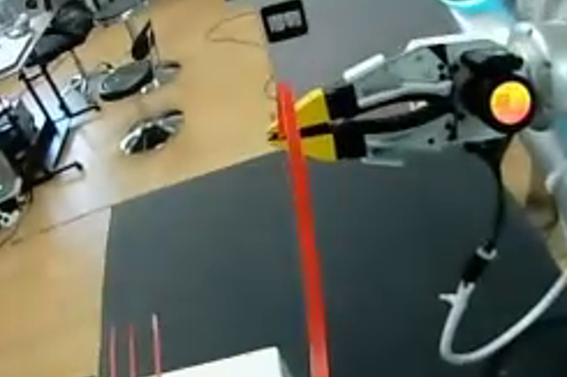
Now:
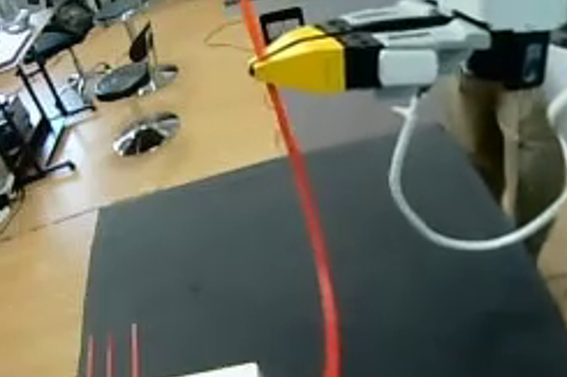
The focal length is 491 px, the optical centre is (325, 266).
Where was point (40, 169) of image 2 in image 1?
[47, 171]
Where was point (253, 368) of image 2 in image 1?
[273, 352]
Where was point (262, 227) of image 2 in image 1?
[274, 217]
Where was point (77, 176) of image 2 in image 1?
[85, 176]
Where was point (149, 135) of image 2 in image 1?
[155, 132]
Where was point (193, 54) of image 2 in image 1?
[195, 49]
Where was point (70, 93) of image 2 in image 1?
[74, 94]
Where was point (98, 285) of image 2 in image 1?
[115, 281]
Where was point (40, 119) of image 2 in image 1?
[45, 121]
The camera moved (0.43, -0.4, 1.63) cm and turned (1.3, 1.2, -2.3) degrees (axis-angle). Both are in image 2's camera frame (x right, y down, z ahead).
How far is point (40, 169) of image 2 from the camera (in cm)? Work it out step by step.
Same point in image 1: (47, 171)
Lens distortion: too large to triangulate
Estimated depth ≈ 236.3 cm
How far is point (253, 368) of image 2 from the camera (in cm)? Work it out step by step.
Same point in image 1: (273, 352)
Lens distortion: small
Without the rotation = (273, 352) rotated by (-1.3, -1.2, 2.3) degrees = (259, 361)
Shift in y = 361 - 368 = -7 px, too small to triangulate
Estimated depth ≈ 50.8 cm
